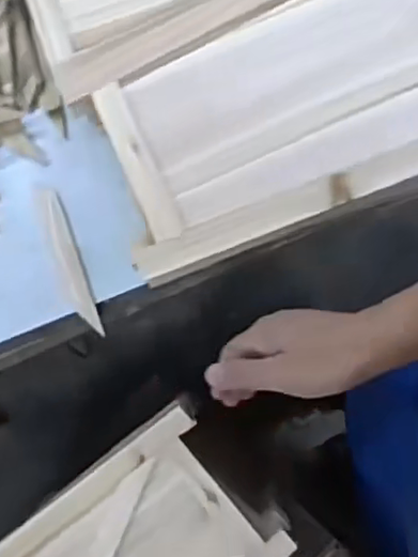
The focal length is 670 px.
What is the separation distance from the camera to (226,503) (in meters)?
0.78

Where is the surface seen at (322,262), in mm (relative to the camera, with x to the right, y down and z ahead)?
(215, -32, 1265)

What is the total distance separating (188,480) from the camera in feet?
2.54

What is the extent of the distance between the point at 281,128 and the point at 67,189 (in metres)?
0.31

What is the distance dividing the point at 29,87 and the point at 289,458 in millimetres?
856

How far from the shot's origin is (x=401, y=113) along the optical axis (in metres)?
0.59

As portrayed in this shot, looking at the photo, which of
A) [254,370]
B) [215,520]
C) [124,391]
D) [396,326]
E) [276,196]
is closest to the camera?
[396,326]

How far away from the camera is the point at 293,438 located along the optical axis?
1.43m

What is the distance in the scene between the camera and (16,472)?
4.971ft

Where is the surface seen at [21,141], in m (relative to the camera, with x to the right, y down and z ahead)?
(-0.224, -0.164, 0.795)

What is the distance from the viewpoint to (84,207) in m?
0.79

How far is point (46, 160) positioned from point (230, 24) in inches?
11.73

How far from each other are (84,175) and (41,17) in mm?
183

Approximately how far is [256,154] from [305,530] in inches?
23.99

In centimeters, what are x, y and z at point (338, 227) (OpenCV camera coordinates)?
(24.2, -9.7, 124.4)

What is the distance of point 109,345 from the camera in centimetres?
141.4

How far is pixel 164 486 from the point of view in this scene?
2.547 feet

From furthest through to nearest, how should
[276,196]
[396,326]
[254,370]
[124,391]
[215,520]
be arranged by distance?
[124,391] > [215,520] > [276,196] > [254,370] > [396,326]

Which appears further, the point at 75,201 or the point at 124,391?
the point at 124,391

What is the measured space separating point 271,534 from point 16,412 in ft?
2.75

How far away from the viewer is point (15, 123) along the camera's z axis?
79.0 cm

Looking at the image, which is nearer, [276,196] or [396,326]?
[396,326]

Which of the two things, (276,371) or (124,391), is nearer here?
(276,371)
